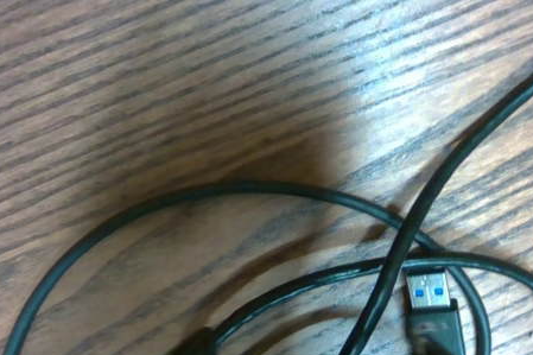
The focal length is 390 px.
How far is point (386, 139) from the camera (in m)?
0.116
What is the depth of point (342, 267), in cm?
12.4
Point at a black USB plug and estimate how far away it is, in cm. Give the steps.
Position in the image: (432, 316)
Edge pixels: (409, 319), (458, 316)
Apparent size = sqrt((458 - 409)^2 + (319 - 316)^2) = 49 px
Real size: about 1.6 cm
Depth = focal length * real size / apparent size = 390 * 1.6 / 49 = 12.7 cm
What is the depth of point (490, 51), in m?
0.110
